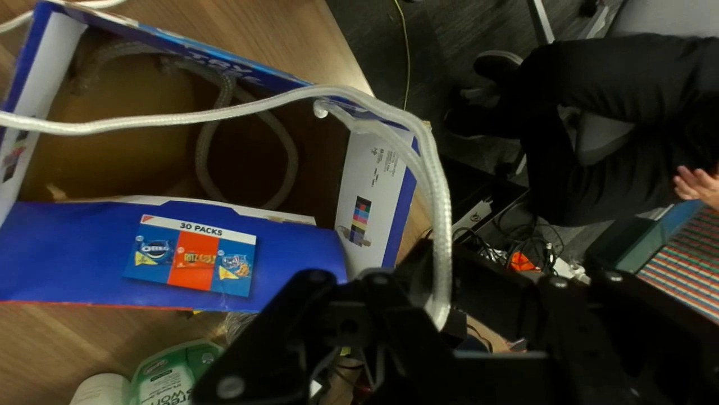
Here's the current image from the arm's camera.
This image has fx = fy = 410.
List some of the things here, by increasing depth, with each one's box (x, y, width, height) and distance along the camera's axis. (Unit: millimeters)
blue cardboard box: [0, 1, 415, 311]; 274 mm
green plastic bottle: [129, 340, 94, 65]; 467 mm
gray chair: [575, 0, 144, 165]; 966 mm
orange plastic object: [510, 252, 26, 20]; 1054 mm
black shoe: [474, 50, 49, 40]; 1271 mm
black shoe: [444, 105, 61, 35]; 1331 mm

